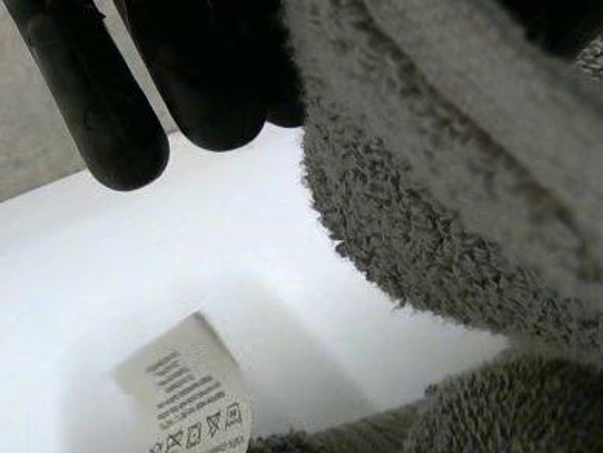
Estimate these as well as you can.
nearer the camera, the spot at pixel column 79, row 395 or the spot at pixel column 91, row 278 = spot at pixel column 79, row 395
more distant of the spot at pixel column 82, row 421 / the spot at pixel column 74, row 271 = spot at pixel column 74, row 271
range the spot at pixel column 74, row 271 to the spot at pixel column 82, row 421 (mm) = 143
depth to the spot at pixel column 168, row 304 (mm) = 353
